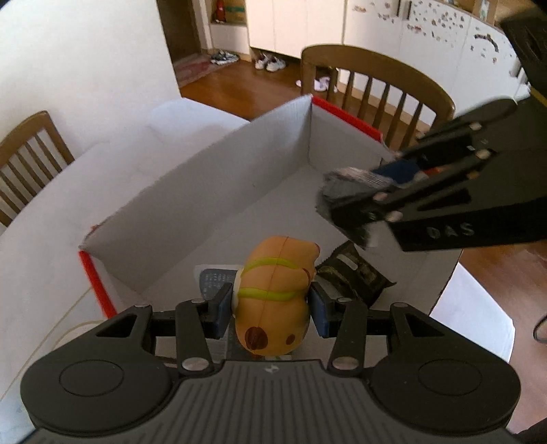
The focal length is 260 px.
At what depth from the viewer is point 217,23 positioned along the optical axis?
2.033 metres

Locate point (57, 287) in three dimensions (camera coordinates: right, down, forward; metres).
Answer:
(-0.301, 0.084, 0.259)

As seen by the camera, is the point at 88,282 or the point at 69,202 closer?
the point at 88,282

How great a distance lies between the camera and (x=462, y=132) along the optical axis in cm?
11.6

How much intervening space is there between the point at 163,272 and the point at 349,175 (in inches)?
8.47

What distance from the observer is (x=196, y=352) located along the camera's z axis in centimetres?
6.5

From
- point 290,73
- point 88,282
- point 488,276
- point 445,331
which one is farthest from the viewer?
point 290,73

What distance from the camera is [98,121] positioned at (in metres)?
0.871

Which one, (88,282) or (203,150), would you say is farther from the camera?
(88,282)

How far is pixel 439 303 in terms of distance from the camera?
23.6 cm

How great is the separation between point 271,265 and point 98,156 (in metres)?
0.444

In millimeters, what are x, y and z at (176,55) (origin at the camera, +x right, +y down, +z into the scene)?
(-1069, -1931, 2258)

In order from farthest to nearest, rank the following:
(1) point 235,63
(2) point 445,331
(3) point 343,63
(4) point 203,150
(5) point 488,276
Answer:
(1) point 235,63
(5) point 488,276
(3) point 343,63
(4) point 203,150
(2) point 445,331

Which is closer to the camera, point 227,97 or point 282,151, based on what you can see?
point 282,151

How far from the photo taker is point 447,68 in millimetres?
1073

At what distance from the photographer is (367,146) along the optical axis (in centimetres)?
23.9

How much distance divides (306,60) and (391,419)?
0.774 metres

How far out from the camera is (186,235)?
0.848 feet

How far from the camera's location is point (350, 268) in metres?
0.231

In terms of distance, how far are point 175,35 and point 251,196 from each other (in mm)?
2896

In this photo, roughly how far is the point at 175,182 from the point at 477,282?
1.192 ft

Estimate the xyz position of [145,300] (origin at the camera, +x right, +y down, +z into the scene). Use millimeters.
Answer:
(-139, 80, 249)

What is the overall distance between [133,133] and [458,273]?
57.7 cm
